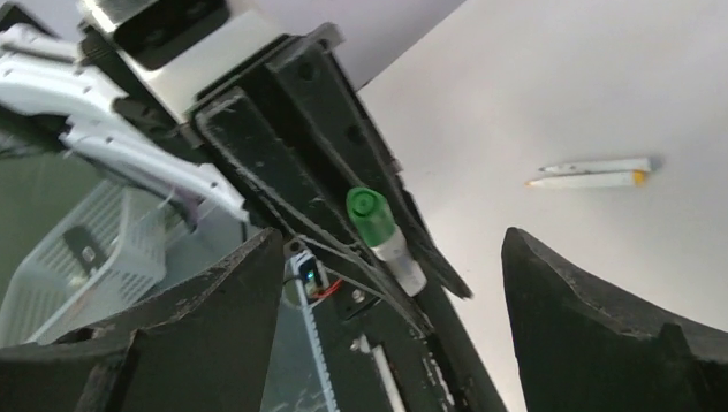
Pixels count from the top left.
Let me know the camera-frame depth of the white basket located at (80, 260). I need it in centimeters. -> about 81.2 centimeters
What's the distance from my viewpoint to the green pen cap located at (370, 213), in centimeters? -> about 16.6 centimeters
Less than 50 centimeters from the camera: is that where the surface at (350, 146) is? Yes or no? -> yes
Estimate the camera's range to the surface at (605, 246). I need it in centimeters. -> about 42.5 centimeters
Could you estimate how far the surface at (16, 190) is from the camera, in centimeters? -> about 111.2 centimeters
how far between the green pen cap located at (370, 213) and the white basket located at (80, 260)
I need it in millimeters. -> about 790 millimeters
